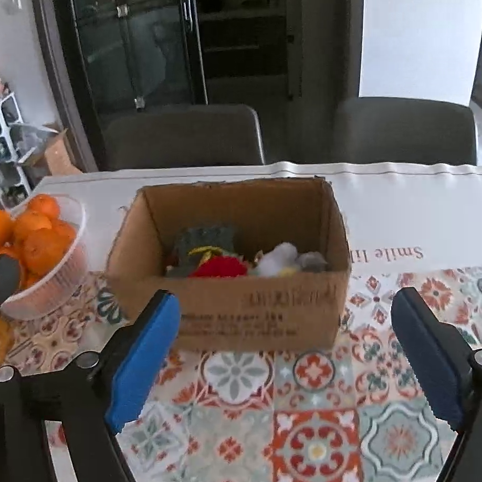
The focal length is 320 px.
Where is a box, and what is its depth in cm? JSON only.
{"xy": [295, 312], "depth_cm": 29.8}
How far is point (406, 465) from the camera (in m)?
0.242
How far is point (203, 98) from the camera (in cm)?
150.6
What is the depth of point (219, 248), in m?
0.389
